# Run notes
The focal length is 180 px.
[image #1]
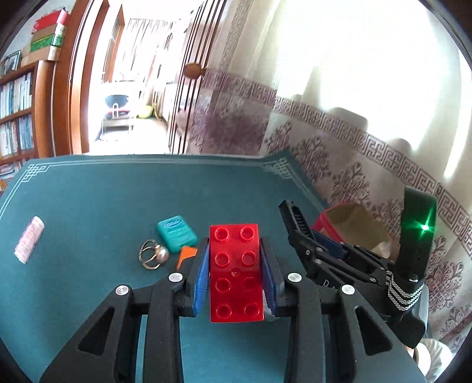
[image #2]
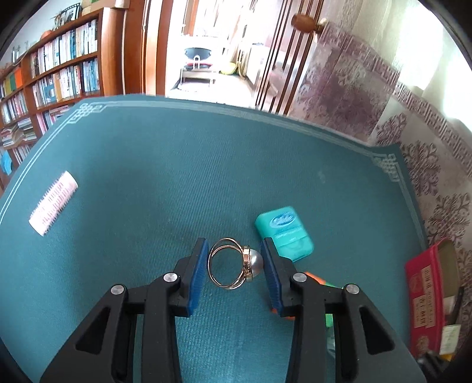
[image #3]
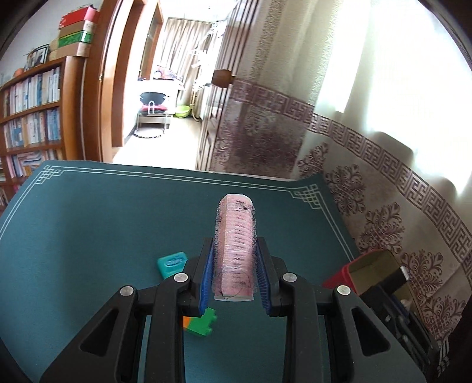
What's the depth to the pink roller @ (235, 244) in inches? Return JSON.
{"answer_in": 4.1}

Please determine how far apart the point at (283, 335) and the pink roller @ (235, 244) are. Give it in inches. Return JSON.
{"answer_in": 6.7}

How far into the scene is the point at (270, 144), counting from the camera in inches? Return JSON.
{"answer_in": 16.2}

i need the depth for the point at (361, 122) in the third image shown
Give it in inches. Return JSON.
{"answer_in": 11.7}

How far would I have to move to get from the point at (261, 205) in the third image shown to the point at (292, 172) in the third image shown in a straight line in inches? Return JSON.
{"answer_in": 7.0}

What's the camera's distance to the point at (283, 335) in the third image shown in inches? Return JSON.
{"answer_in": 6.7}

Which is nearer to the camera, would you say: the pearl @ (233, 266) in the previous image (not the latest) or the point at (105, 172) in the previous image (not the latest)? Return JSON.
{"answer": "pearl @ (233, 266) in the previous image (not the latest)"}

